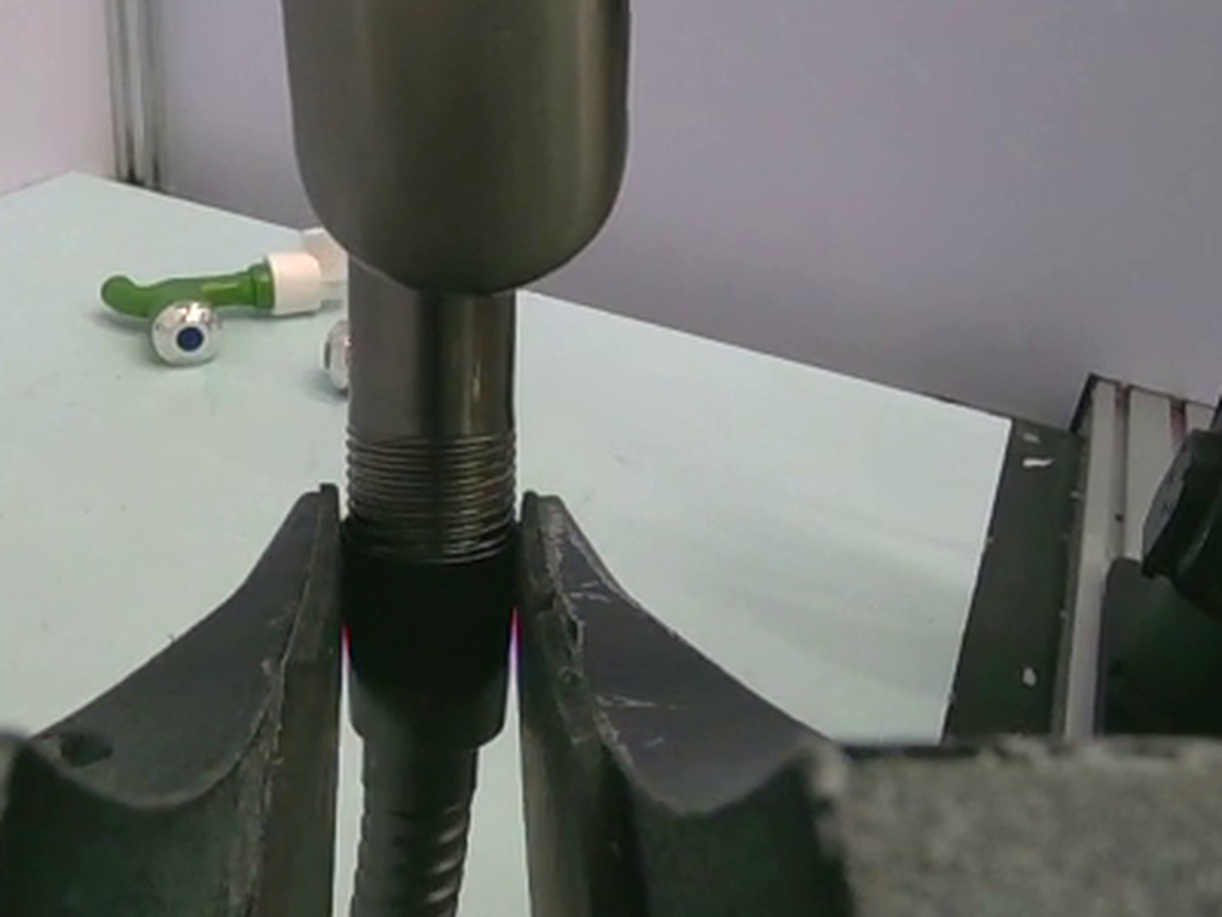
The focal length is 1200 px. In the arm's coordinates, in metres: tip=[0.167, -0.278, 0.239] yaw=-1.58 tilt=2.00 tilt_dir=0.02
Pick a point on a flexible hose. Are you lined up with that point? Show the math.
Flexible hose: pixel (435, 628)
Going straight down, the gripper lands: below the image
Error right in the image ≈ 0.000 m
Error up in the image ≈ -0.031 m (measured parallel to the ground, though from here the point appears above the landing spot)
Image right, in the arm's axes = (cos(yaw), sin(yaw)) = (cos(-1.58), sin(-1.58)) = (-0.009, -1.000)
Image up, in the arm's axes = (-sin(yaw), cos(yaw)) = (1.000, -0.009)
Move = error right × image right + error up × image up = 0.000 × (-0.009, -1.000) + (-0.031) × (1.000, -0.009) = (-0.031, 0.000) m
Goal = tip + move = (0.167, -0.278) + (-0.031, 0.000) = (0.136, -0.278) m
Distance to move = √((-0.031)² + 0.000²) = 0.031 m
Lined up (within 0.02 m)? 0.031 ≥ 0.02, so no
